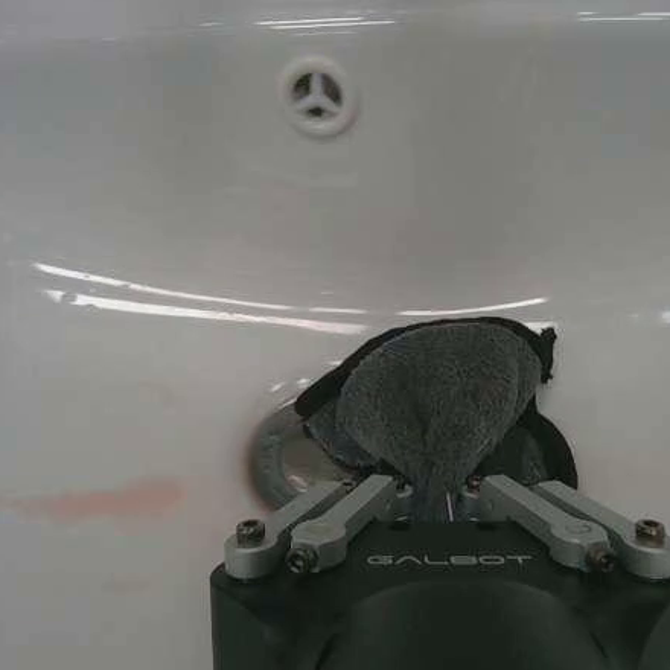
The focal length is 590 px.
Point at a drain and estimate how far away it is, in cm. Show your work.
Location: (317, 92)
Edges: (318, 58), (318, 136)
Size in the image = 136 − 58 = 78 px
Actual size ≈ 2.8 cm
Depth = focal length × actual size / size in the image = 590 × 2.8 / 78 = 21.2 cm
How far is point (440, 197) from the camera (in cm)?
23.9
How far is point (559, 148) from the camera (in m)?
0.224
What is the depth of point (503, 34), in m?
0.206
